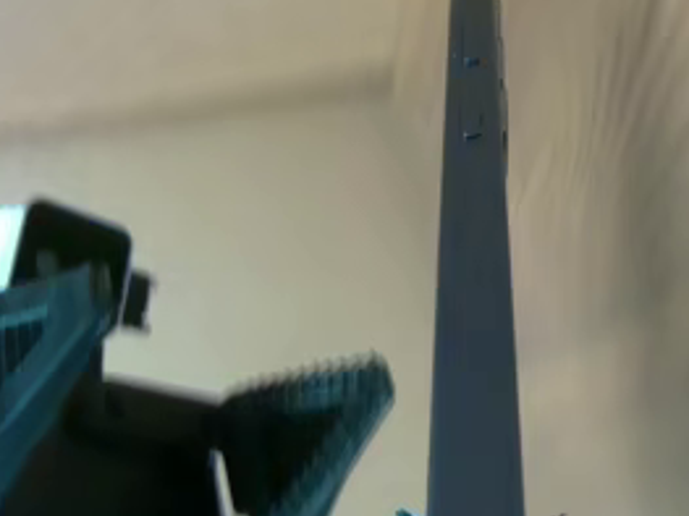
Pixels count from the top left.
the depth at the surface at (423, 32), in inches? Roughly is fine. The surface at (423, 32) sits about 28 inches away.
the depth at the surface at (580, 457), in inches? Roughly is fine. The surface at (580, 457) sits about 22 inches away.
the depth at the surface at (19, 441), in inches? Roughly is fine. The surface at (19, 441) sits about 8 inches away.
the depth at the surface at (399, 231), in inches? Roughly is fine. The surface at (399, 231) sits about 39 inches away.
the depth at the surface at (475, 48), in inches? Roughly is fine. The surface at (475, 48) sits about 5 inches away.
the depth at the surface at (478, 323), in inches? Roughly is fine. The surface at (478, 323) sits about 3 inches away.
